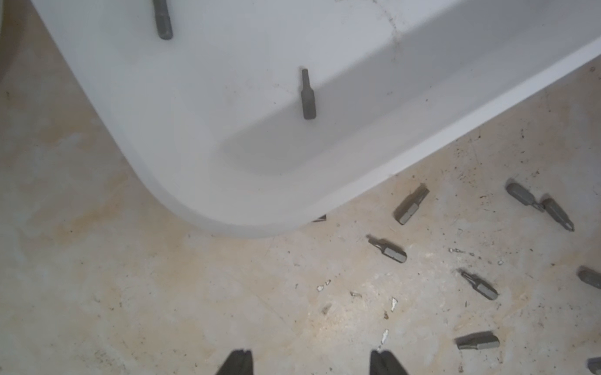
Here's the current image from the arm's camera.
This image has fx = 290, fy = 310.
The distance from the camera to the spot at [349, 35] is 16 centimeters.
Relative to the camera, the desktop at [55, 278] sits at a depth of 18 centimeters.
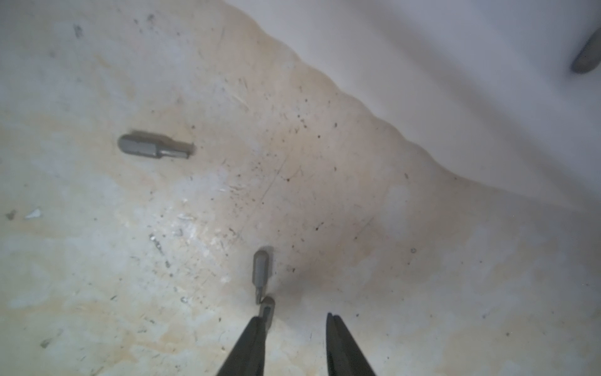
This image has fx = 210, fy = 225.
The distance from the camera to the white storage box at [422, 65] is 8 centimeters.
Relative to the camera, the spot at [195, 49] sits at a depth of 8 centimeters.
